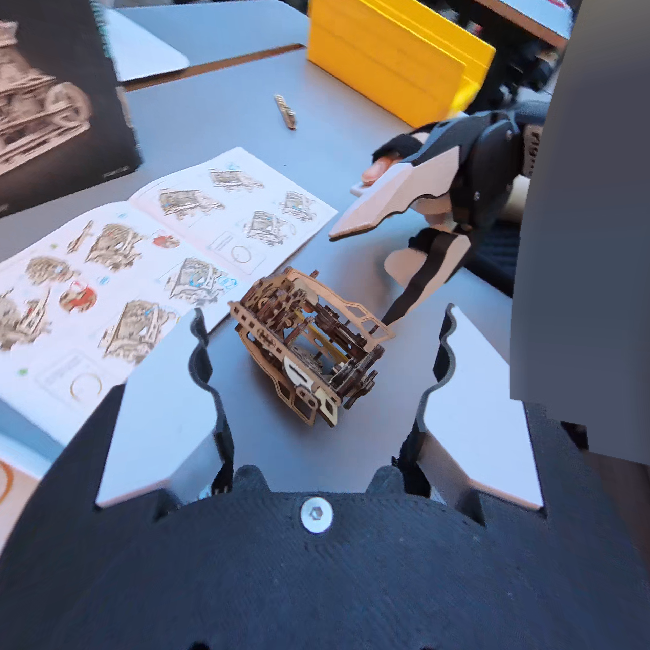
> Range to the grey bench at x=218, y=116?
34.2 cm
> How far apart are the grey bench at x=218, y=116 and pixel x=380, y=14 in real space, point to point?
29.9 cm
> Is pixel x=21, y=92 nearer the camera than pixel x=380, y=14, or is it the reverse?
pixel x=21, y=92
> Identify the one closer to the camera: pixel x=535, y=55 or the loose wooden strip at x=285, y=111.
the loose wooden strip at x=285, y=111
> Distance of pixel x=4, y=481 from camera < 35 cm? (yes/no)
yes
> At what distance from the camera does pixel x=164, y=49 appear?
37.5 cm
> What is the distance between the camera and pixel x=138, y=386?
8.2 cm
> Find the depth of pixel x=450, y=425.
7.0 cm
